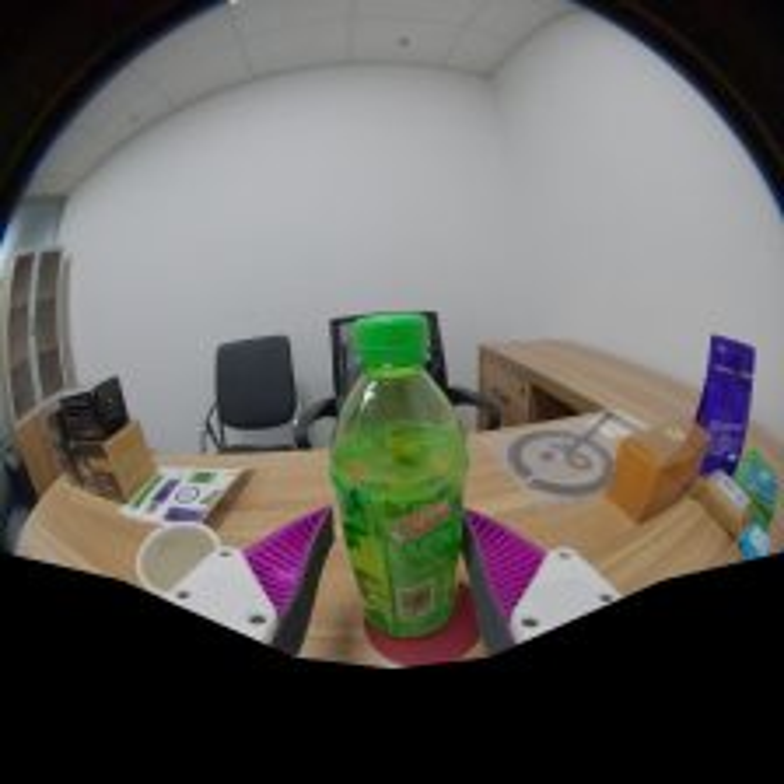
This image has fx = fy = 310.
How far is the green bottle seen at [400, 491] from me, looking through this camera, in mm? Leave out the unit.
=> 100
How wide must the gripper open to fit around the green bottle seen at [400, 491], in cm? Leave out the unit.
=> 4.9
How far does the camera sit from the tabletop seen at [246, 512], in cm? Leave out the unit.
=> 29.8
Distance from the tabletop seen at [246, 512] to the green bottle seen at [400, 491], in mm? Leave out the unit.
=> 281
